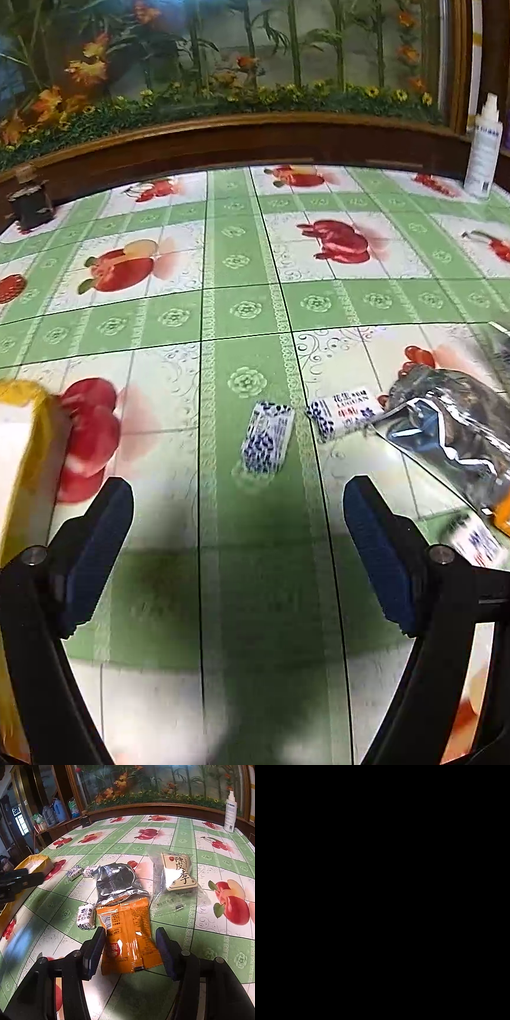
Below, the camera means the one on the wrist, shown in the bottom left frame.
What's the silver foil bag at (118, 882)'s width? (in m) Use a full sentence.
The silver foil bag at (118, 882) has a width of 0.061 m.
Now determine: the beige label at (176, 874) or the silver foil bag at (118, 882), which is farther from the camera? Use a full sentence.
Of the beige label at (176, 874) and the silver foil bag at (118, 882), the more remote from the camera is the silver foil bag.
How far do you reckon the beige label at (176, 874) is from the orange snack packet at (128, 936)? (in m) Use a full sentence.
The direct distance between the beige label at (176, 874) and the orange snack packet at (128, 936) works out to 0.090 m.
Estimate how far from the lens the orange snack packet at (128, 936) is. (in m) Use a full sentence.
Relative to the camera, the orange snack packet at (128, 936) sits at a depth of 0.122 m.
